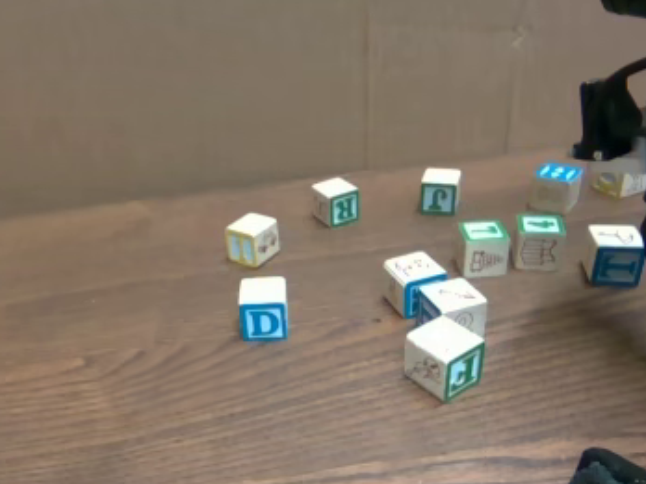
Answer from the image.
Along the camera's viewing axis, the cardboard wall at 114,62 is 0.560 m out.
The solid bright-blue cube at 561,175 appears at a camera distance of 0.532 m.
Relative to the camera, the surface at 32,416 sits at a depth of 0.334 m.
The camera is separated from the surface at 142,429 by 0.325 m.
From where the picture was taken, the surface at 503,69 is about 0.626 m away.
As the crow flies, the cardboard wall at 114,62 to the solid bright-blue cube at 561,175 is 0.413 m.
